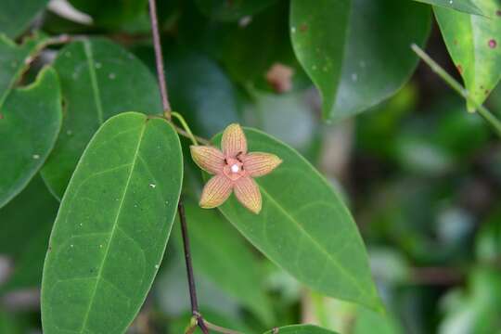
Q1. Teleop here, how wide is the five-petaled flower @ (233,170) so I can set the jaws?
A1. about 21 millimeters

Q2. need width of the green leaf @ (305,225)
A2. about 24 millimeters

Q3. Tell me the width of the leaf midrib @ (113,228) in the real world.
A3. about 1 millimeter

